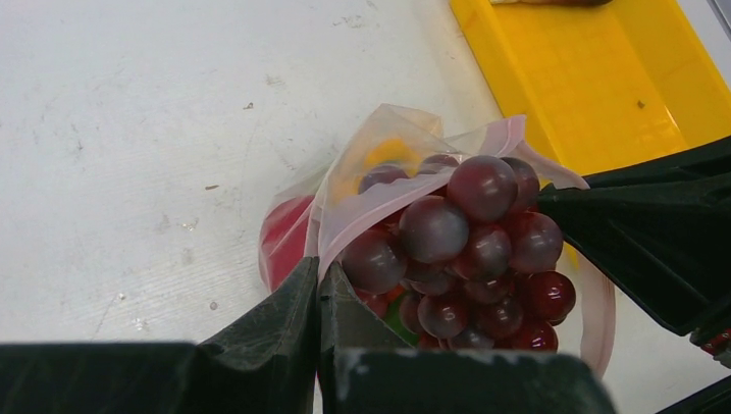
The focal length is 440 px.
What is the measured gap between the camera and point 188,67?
1.422 feet

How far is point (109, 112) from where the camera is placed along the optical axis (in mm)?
402

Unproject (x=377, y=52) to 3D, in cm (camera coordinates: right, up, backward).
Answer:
(1.3, 17.0, -49.3)

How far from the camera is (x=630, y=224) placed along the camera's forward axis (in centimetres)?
18.4

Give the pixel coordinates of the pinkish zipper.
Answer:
(366, 217)

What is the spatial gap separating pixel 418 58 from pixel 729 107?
0.35m

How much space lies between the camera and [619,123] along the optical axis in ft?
1.79

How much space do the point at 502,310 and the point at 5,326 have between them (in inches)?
15.09

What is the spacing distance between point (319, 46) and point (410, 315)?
14.40 inches

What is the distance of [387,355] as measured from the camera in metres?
0.03

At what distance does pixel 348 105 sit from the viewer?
1.528 feet

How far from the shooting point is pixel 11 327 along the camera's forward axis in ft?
1.10

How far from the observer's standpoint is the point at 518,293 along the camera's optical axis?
18.3 centimetres

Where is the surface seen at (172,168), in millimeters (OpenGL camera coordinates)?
(-181, 36, -402)

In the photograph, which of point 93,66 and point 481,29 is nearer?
point 93,66

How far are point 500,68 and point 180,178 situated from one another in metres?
0.34

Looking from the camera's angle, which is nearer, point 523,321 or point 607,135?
point 523,321

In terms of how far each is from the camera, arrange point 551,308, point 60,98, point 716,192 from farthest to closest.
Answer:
1. point 60,98
2. point 551,308
3. point 716,192
